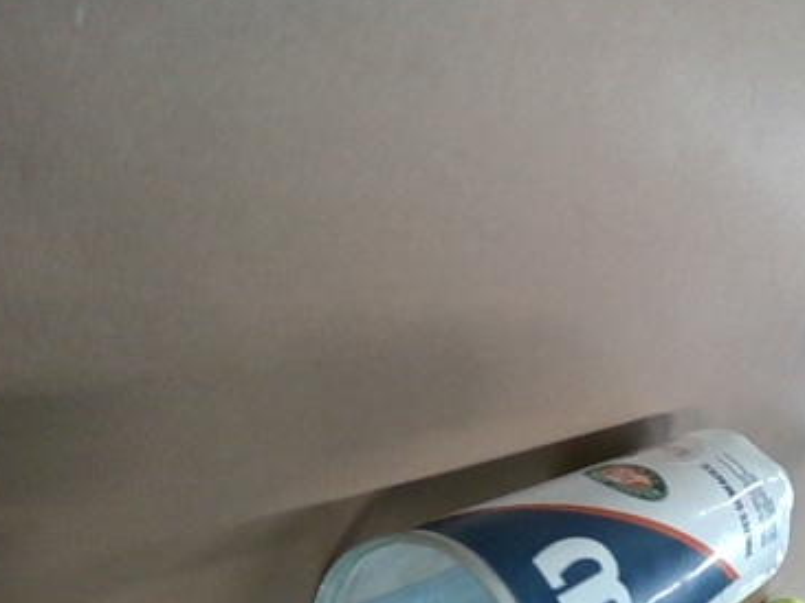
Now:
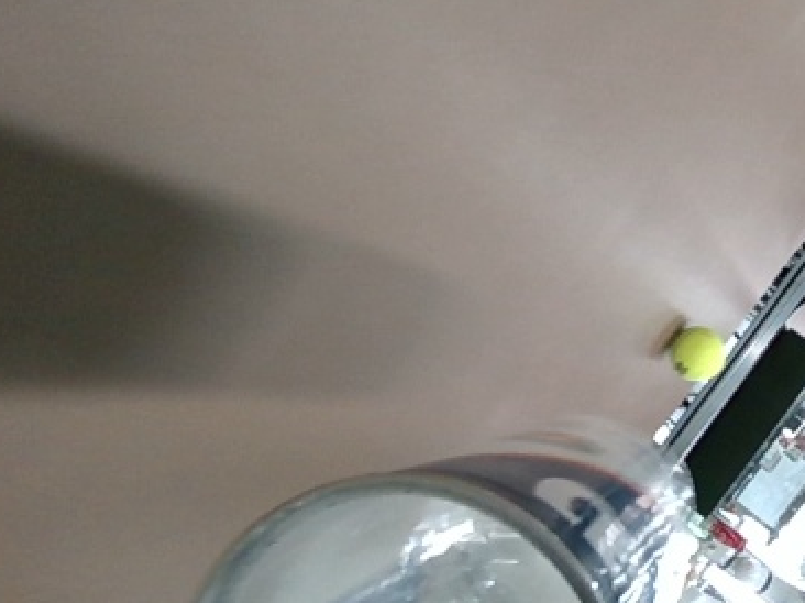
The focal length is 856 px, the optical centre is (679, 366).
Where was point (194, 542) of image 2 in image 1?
hidden
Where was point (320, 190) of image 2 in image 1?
[766, 159]
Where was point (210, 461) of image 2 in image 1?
[685, 424]
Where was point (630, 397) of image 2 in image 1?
out of view
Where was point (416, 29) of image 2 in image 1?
out of view
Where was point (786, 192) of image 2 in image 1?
out of view
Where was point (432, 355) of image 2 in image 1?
out of view
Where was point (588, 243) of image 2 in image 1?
out of view
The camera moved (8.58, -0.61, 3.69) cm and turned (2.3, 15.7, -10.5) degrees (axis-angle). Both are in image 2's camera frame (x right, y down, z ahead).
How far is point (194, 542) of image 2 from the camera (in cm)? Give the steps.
Match in image 1: hidden, so can't triangulate
Estimated depth ≈ 39.4 cm
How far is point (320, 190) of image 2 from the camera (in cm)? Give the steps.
Match in image 1: (766, 159)
Lens distortion: small
Without the rotation = (766, 159) rotated by (-2.3, -15.7, 10.5) degrees = (565, 192)
Parallax in x = 565 − 320 = 245 px
Pixels from centre = 565 − 679 = -114 px
Depth = (focal length × move right − pixels from centre × move ahead) ÷ parallax = (856 × 8.58 − (-114) × 3.69) ÷ 245 = (7344.48 − (-420.66)) ÷ 245 = 7765.14 ÷ 245 = 31.7 cm
